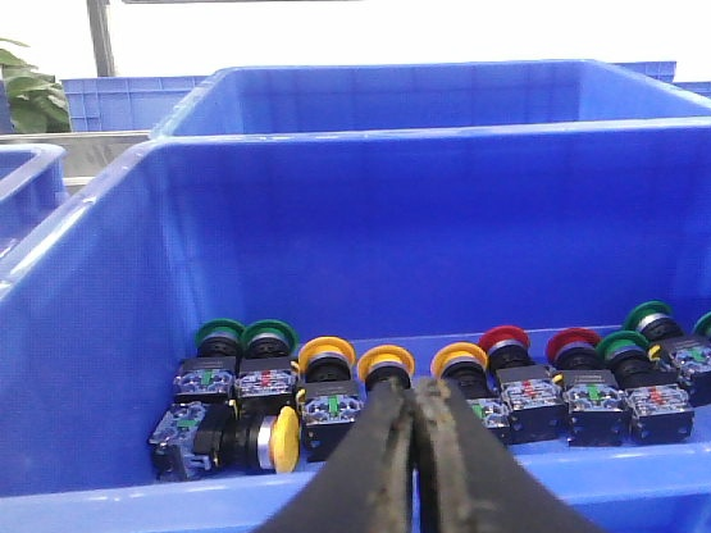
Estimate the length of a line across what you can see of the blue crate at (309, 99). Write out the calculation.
Physical size ≈ 42.2 cm
Opposite edges: (181, 103), (674, 89)
Size in pixels = √((674 - 181)² + (103 - 89)²) = 493 px
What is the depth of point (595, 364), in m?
0.410
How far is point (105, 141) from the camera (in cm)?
101.1
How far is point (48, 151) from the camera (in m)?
0.388
